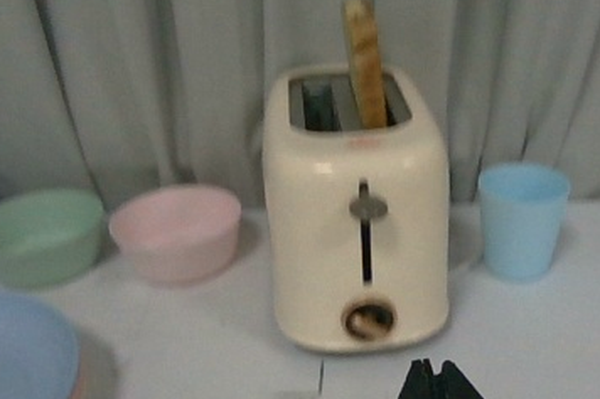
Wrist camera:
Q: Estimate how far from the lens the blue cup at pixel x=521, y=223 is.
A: 55.8 cm
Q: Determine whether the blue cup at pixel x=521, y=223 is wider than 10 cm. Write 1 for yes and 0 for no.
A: 0
